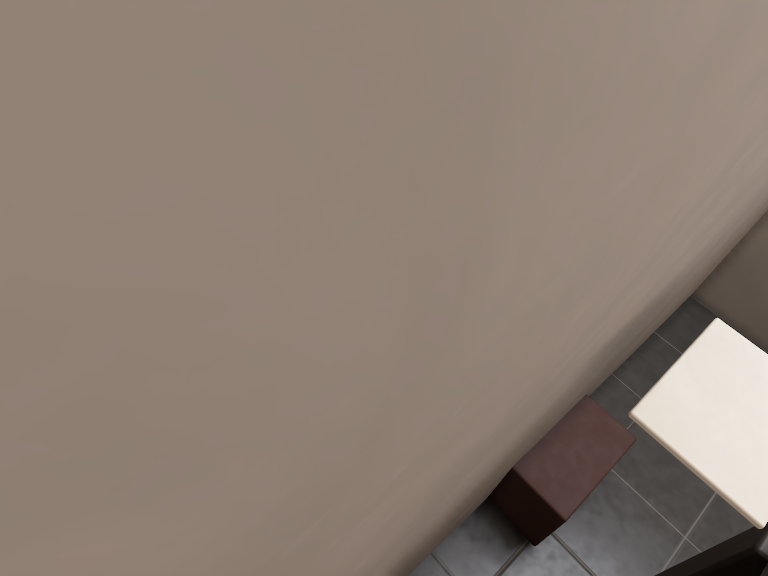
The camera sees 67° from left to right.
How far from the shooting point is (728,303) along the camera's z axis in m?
2.189

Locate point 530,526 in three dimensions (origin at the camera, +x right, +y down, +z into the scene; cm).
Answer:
(38.8, 63.1, 152.2)

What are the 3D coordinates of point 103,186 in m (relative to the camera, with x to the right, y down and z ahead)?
(-0.039, -0.014, 0.081)

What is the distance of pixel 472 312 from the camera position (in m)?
0.255

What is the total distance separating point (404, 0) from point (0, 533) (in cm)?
13.1

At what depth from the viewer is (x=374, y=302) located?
0.173m

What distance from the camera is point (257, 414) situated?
0.168m

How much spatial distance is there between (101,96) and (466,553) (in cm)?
164.1

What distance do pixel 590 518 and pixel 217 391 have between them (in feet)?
5.707

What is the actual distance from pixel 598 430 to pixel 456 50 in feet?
5.314

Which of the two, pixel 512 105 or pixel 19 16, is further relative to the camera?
pixel 512 105

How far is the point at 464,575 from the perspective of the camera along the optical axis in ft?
4.873

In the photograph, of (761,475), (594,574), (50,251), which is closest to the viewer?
(50,251)

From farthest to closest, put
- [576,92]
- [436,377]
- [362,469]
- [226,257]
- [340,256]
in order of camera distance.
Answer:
[362,469] → [436,377] → [576,92] → [340,256] → [226,257]

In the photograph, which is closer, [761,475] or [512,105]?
[512,105]

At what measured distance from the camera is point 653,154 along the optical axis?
29.4cm

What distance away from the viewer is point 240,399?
0.505ft

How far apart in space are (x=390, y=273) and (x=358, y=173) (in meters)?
0.050

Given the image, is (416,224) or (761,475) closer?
(416,224)

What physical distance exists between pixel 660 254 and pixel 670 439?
0.298 m

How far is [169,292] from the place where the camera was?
0.346 feet

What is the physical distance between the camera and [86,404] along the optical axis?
0.362ft

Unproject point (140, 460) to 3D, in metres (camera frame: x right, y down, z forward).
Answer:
(-0.059, 0.042, 0.139)
